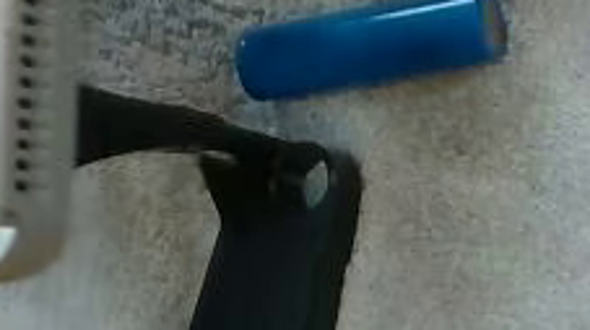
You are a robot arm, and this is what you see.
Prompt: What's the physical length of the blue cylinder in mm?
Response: 67 millimetres

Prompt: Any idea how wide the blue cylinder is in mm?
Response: 18 millimetres

